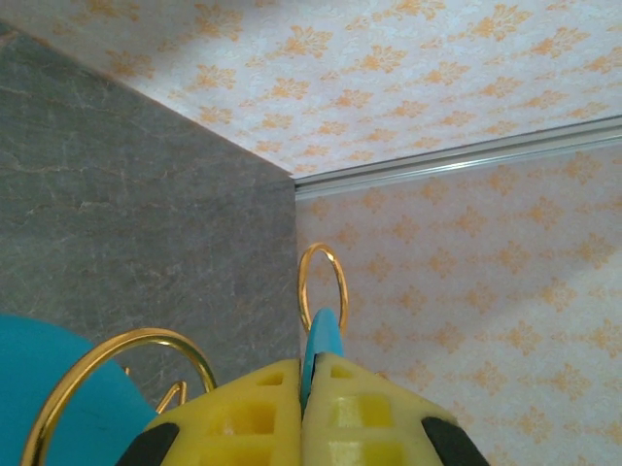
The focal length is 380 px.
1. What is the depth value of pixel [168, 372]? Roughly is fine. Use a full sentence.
The picture puts pixel [168, 372] at a depth of 19 inches.
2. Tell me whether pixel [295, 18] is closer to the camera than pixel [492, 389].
yes
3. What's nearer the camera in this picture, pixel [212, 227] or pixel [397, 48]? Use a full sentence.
Measured from the camera, the closer of pixel [212, 227] and pixel [397, 48] is pixel [397, 48].
